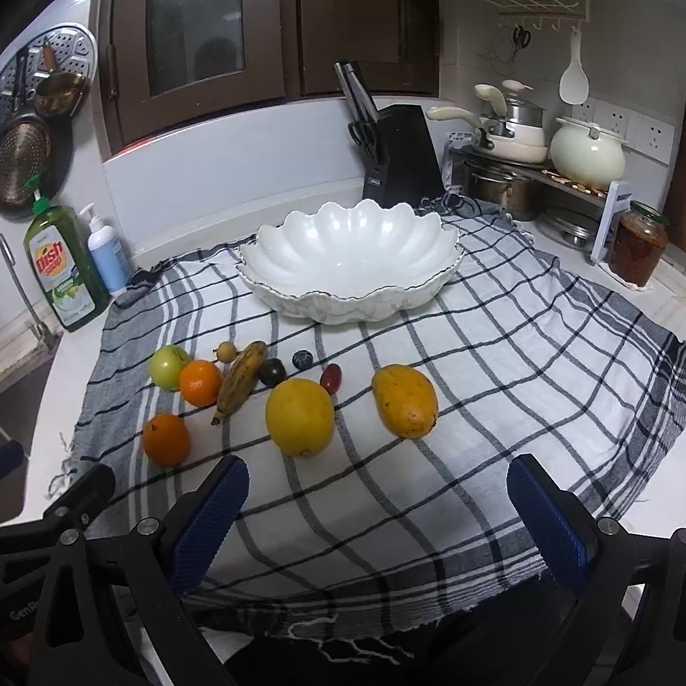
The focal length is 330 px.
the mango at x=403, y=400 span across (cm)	5
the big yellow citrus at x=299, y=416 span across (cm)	5
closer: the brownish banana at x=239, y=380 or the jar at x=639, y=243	brownish banana
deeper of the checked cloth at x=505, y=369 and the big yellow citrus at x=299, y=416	checked cloth
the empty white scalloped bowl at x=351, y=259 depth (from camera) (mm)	467
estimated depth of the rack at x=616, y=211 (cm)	41
